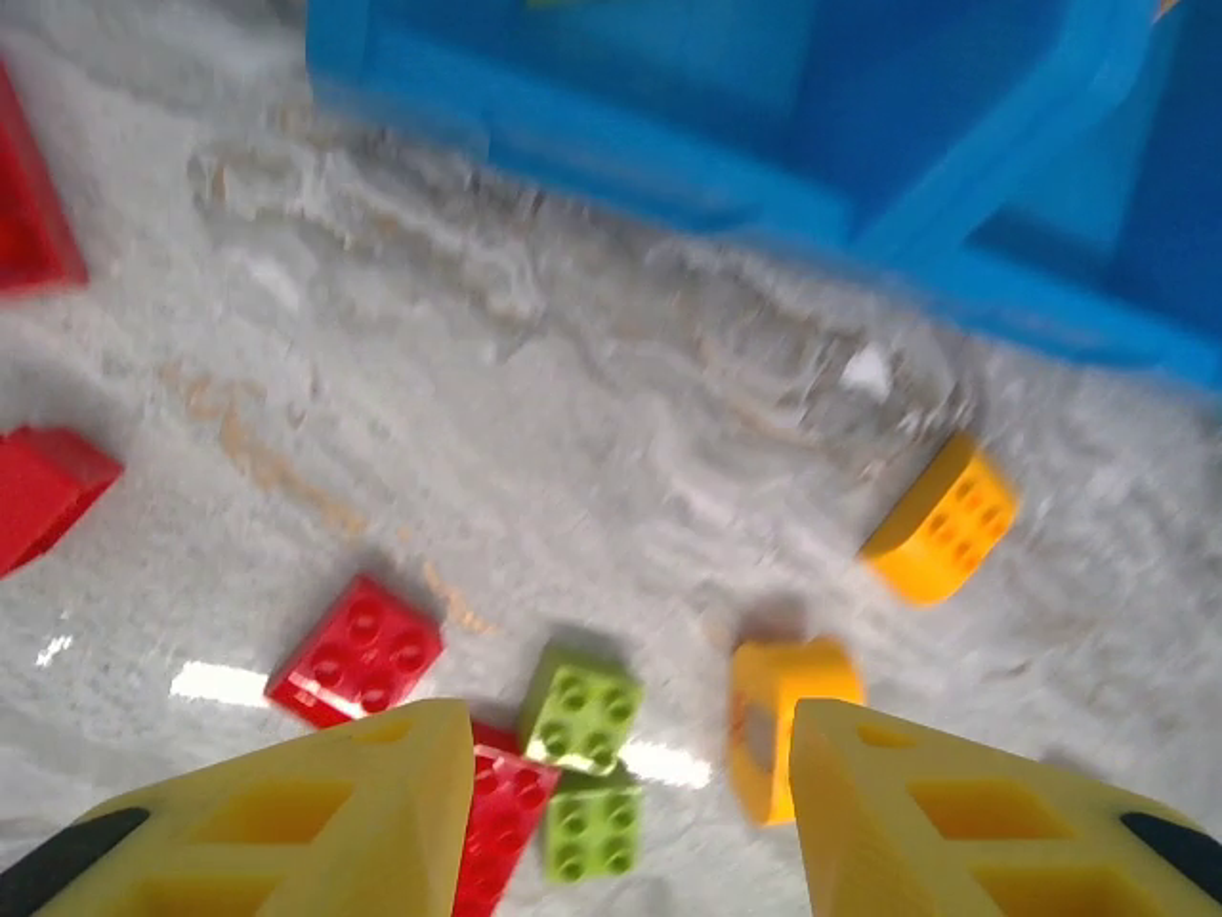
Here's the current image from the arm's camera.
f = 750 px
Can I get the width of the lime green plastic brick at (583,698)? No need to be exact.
3cm.
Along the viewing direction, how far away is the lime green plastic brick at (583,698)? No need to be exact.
24cm.
